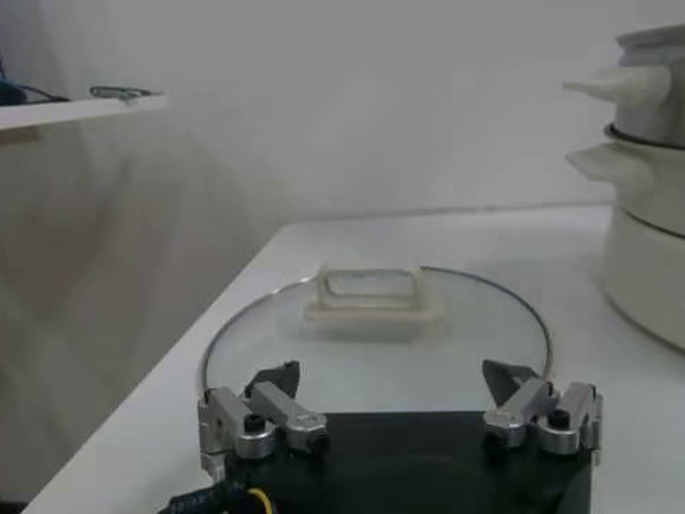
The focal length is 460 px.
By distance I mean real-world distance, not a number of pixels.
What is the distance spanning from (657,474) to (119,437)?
0.330 metres

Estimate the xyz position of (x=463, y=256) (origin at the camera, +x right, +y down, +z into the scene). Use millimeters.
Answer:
(146, -1, 541)

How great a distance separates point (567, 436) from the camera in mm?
145

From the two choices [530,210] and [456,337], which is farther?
[530,210]

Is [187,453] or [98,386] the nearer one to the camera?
[187,453]

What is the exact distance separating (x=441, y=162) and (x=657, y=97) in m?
0.407

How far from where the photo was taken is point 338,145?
699 millimetres

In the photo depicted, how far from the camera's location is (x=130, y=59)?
0.702 meters

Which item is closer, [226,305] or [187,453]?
[187,453]

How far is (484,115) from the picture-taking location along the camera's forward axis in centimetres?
64.7

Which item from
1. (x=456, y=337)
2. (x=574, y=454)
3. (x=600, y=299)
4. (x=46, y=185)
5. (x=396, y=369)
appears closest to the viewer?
(x=574, y=454)

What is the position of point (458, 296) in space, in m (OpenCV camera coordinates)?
(0.113, 0.039, 0.439)

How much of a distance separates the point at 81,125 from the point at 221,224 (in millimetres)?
266

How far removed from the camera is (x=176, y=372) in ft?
1.251

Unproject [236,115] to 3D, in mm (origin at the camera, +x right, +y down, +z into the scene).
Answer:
(-160, -215, 707)

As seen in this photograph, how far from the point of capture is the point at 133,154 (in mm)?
757

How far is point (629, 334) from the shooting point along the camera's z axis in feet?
1.148

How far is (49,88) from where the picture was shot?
0.740 meters

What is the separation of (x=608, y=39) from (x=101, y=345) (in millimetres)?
997

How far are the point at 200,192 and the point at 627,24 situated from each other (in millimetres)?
662

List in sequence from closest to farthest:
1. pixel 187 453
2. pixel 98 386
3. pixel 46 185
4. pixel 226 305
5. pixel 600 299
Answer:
pixel 187 453
pixel 600 299
pixel 226 305
pixel 46 185
pixel 98 386

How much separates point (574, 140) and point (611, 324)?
1.213ft

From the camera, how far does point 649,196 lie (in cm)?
31.0
